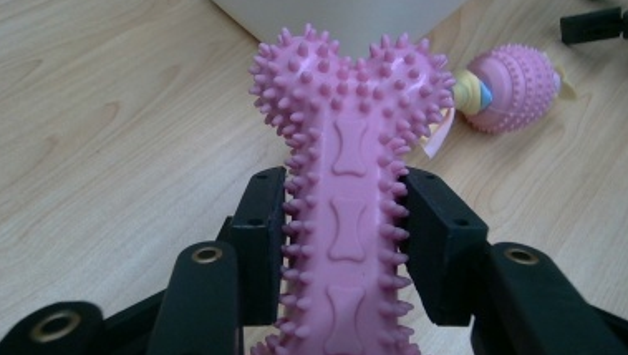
Prompt: Okay, the pink bone toy at pixel (348,183) versus the spot at pixel (579,9): which one's closer to the camera?
Response: Closer: the pink bone toy at pixel (348,183)

Prompt: Okay, the spot at pixel (446,241) versus the spot at pixel (269,140): which one's closer to the camera?
Response: Closer: the spot at pixel (446,241)

Prompt: Okay, the spot at pixel (67,193) versus the spot at pixel (231,43): which one's closer to the camera?
Response: Closer: the spot at pixel (67,193)

